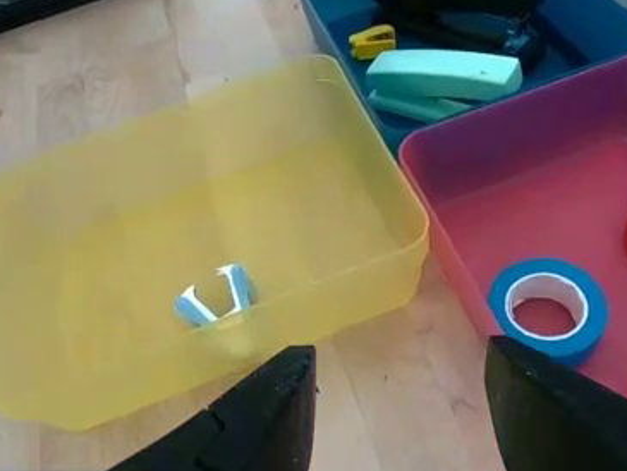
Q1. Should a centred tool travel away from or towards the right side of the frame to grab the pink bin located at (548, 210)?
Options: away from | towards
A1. towards

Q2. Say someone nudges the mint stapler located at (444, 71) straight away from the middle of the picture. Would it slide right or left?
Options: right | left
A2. right

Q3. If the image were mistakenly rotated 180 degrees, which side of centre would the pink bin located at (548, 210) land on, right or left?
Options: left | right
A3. left

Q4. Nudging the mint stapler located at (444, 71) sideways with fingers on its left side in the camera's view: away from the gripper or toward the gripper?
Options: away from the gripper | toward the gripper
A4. away from the gripper

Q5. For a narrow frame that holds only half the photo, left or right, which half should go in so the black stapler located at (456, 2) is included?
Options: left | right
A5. right

